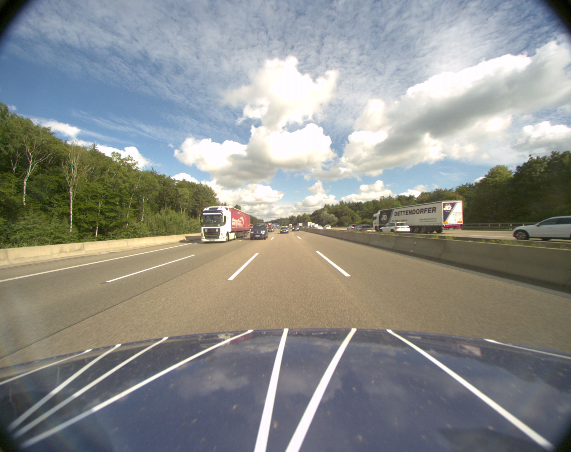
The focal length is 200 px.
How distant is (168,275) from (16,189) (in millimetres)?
38276

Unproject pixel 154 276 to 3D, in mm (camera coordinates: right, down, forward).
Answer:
(-4745, 1739, 7219)

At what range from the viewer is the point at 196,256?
12133 millimetres

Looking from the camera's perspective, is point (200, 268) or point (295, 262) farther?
point (295, 262)

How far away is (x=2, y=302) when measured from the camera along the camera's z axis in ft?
16.5

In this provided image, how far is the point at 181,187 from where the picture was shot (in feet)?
238

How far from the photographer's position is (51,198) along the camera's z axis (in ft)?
95.8

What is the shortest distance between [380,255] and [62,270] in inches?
581

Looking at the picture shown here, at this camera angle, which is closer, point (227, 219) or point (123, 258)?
point (123, 258)

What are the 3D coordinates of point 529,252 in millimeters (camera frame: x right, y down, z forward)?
(7180, 706, 5920)

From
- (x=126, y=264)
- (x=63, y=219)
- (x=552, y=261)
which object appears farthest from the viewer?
(x=63, y=219)

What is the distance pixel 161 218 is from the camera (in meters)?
50.9

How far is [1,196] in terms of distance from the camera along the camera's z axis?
23.2 metres

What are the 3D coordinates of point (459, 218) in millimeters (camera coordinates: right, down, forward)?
(19880, -1114, 23049)

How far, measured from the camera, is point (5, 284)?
6.70m

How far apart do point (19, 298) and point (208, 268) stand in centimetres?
488

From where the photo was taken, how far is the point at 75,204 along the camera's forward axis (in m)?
30.7

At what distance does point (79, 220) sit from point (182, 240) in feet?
68.2

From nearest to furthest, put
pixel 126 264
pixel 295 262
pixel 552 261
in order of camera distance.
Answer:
pixel 552 261 → pixel 295 262 → pixel 126 264

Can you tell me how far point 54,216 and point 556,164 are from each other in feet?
241

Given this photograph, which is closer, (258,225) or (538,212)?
(258,225)

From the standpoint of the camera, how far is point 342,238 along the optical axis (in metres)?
21.5

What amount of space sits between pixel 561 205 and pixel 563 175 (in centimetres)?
541
